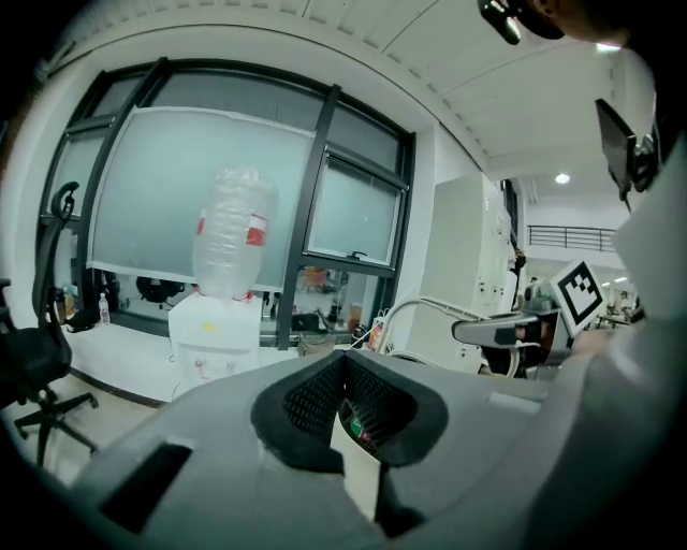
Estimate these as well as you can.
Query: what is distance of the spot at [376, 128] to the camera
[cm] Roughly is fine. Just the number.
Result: 131
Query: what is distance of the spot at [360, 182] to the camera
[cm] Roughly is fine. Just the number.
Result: 126
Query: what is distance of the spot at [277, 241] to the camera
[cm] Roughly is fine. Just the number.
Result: 104
